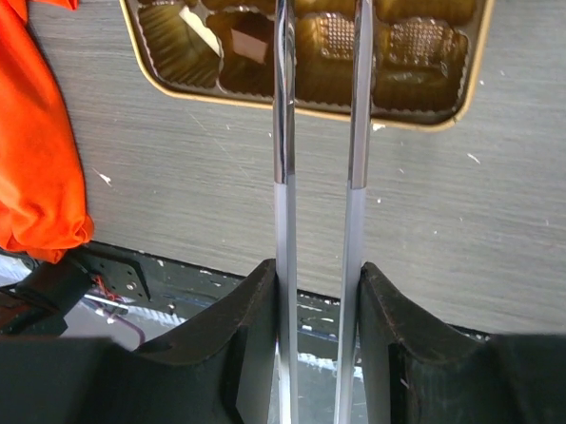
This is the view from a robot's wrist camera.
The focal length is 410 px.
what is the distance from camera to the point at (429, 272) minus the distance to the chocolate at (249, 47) approx. 11 cm
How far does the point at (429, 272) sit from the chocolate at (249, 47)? approx. 23 cm
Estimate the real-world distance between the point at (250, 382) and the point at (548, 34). approx. 22 cm
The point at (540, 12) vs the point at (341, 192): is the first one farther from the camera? no
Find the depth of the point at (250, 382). approx. 9 cm
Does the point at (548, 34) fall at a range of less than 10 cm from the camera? no
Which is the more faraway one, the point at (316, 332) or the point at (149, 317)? the point at (149, 317)
